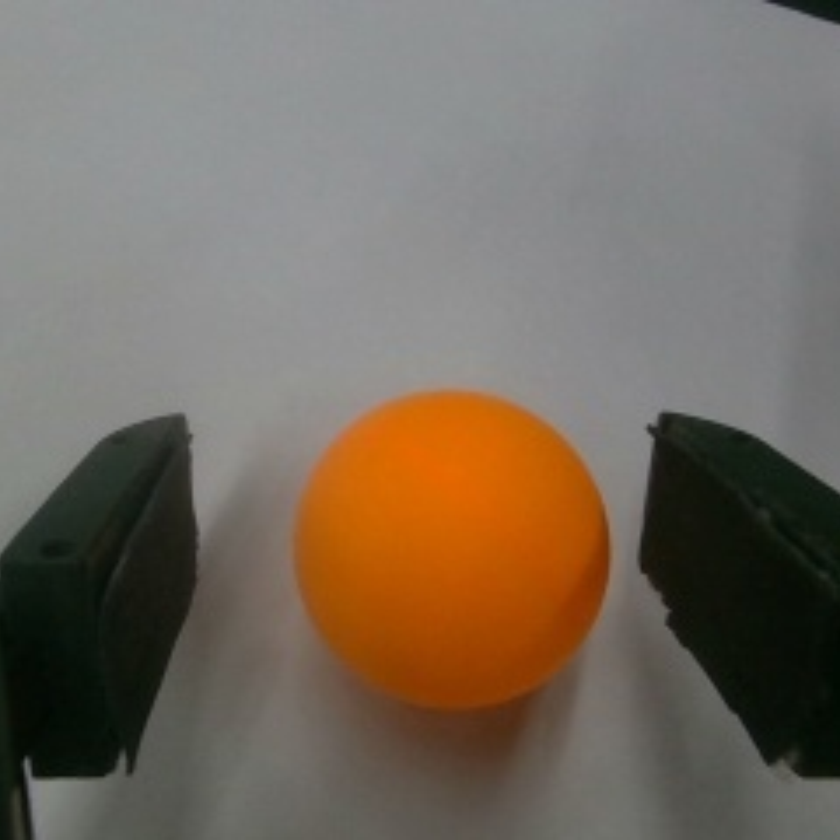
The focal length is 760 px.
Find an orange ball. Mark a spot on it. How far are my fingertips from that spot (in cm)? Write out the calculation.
Where the fingertips would meet: pixel (408, 470), depth ≈ 11.4 cm
Orange ball: pixel (453, 544), depth ≈ 8.2 cm
Forward = object depth − fingertip depth = 8.2 − 11.4 = -3.2 cm
Right of the fingertips ≈ 0.2 cm
Down from the fingertips ≈ 0.6 cm
Total distance = √(forward² + right² + down²) = √((-3.2)² + 0.2² + 0.6²) = 3.3 cm
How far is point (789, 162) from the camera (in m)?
0.200
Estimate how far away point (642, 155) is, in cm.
19.5
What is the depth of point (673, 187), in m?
0.188
